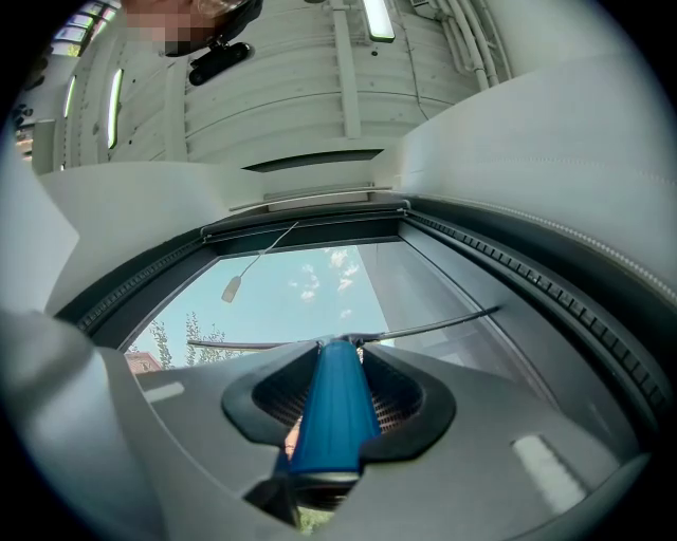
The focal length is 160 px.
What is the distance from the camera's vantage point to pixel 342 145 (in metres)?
1.017

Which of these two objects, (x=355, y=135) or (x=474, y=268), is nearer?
(x=474, y=268)

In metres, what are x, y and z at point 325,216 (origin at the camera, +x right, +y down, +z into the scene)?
(-0.045, -0.142, 0.440)

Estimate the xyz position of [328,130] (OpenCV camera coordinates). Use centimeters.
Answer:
(-10.8, -115.2, 111.2)

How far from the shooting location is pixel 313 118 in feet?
3.472

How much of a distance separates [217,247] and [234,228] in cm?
10.9

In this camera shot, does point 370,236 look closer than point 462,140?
No

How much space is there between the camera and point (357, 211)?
1.437 feet

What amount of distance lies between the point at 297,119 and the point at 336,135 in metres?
0.370

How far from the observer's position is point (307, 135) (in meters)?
1.122

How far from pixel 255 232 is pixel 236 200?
1.437 feet

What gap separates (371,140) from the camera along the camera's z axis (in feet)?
3.292

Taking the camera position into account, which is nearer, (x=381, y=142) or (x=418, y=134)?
(x=418, y=134)

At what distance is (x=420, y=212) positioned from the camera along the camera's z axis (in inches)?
15.19

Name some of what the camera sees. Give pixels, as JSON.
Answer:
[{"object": "blue handle", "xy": [331, 408]}, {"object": "blade", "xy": [424, 329]}]

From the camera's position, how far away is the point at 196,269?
0.393 metres

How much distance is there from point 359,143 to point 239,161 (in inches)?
37.00

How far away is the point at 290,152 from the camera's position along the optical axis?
1016 mm
